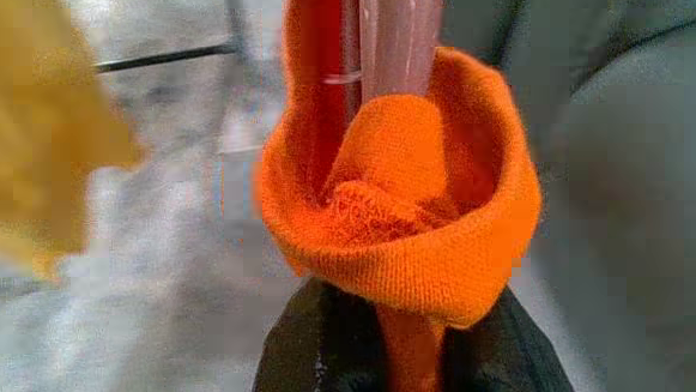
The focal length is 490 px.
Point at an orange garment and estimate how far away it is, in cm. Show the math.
Position in the image: (409, 207)
Edges: (260, 199), (526, 244)
Size in pixels = sqrt((526 - 260)^2 + (244 - 199)^2) = 270 px
Real size ≈ 3.7 cm
Depth = focal length * real size / size in pixels = 490 * 3.7 / 270 = 6.7 cm
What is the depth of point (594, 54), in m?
0.519
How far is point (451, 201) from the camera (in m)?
0.069
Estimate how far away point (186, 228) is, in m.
0.808
